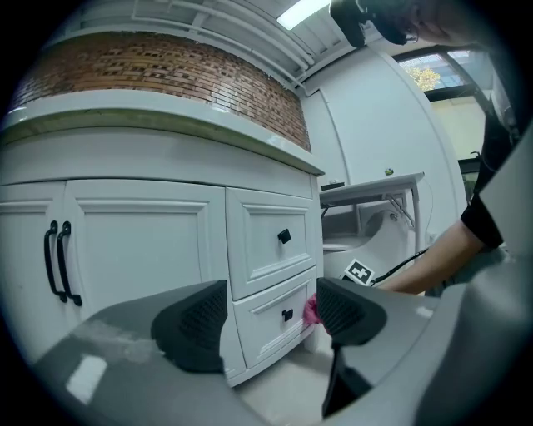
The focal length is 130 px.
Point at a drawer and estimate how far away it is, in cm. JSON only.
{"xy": [261, 260], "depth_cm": 27.0}
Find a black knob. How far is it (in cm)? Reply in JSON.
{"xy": [284, 235], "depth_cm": 30.0}
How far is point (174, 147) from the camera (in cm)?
17.3
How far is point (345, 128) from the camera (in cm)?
104.4
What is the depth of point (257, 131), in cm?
24.3
